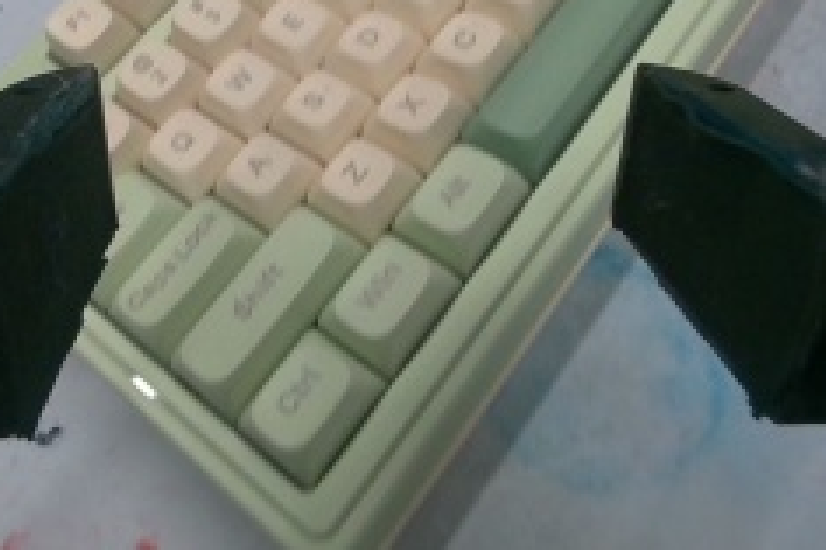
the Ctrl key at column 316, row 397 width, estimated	2.1 cm
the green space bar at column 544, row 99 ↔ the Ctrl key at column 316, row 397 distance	7.2 cm
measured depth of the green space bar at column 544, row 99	15.0 cm
